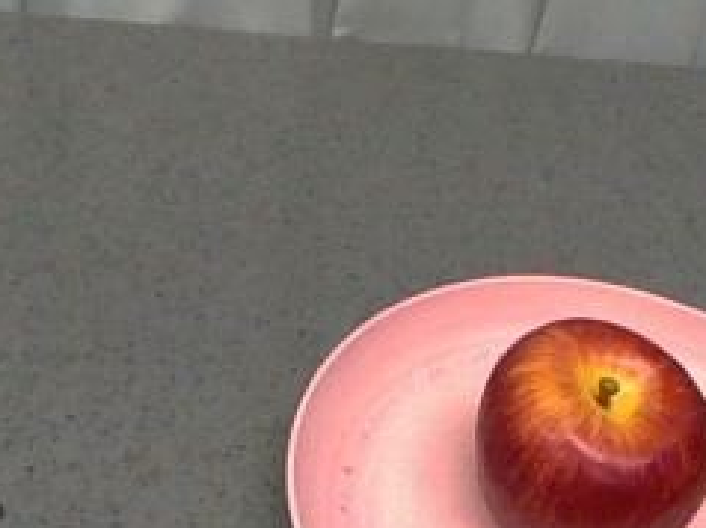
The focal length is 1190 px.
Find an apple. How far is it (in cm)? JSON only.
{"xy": [597, 434], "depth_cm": 38.0}
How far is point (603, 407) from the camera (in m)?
0.389
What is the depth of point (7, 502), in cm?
43.5
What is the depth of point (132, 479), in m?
0.447
